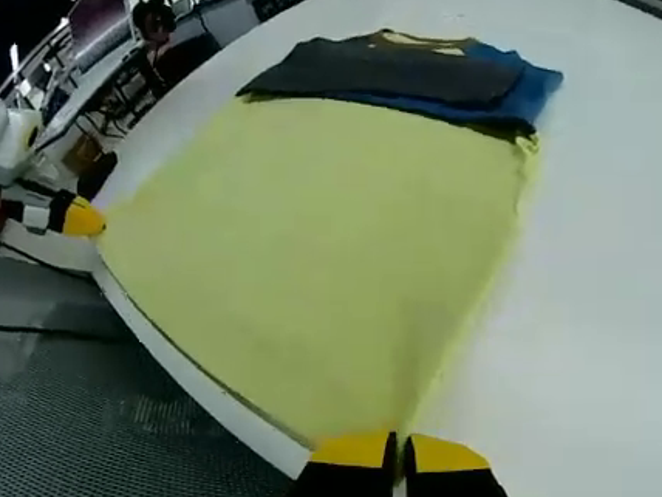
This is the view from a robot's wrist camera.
[request] Of the surface at column 365, row 282 and the surface at column 387, row 70, which is a longer way from the camera?
[reply] surface at column 387, row 70
[request] The surface at column 436, row 110 — depth? Report lengths in centimetres. Number only.
[reply] 25.1
[request] between the surface at column 136, row 215 and the surface at column 520, row 282 which is further from camera
[reply] surface at column 136, row 215
[request] What is the depth value of the surface at column 297, row 248? Report lengths in centimetres. Number only.
[reply] 20.6
[request] Tell me how far into the scene the surface at column 419, row 245 sits, measured from the camera. Report lengths in centimetres. Number only.
[reply] 18.1
